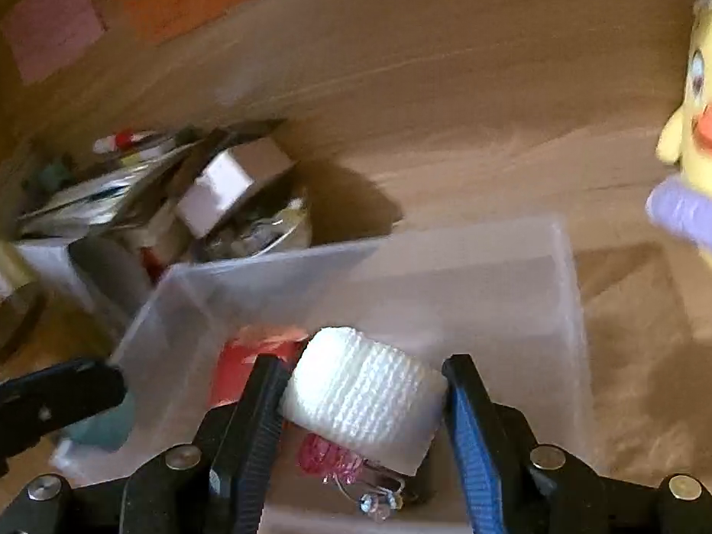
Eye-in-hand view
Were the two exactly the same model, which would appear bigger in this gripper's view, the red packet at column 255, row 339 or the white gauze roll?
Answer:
the white gauze roll
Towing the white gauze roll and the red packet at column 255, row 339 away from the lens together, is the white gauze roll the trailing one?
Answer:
yes
